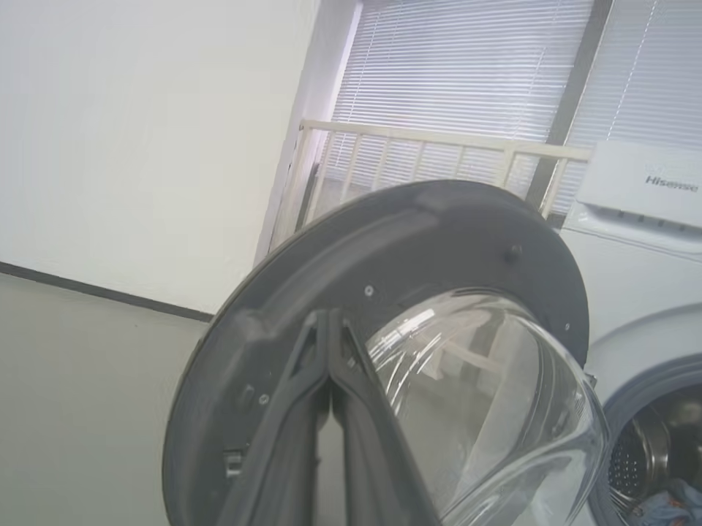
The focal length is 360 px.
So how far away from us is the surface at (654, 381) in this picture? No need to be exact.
I'd estimate 43 cm.
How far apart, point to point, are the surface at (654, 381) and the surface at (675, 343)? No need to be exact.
Around 5 cm, point to point.
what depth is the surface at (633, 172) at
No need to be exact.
45 cm.
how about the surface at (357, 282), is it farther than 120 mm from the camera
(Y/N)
Y
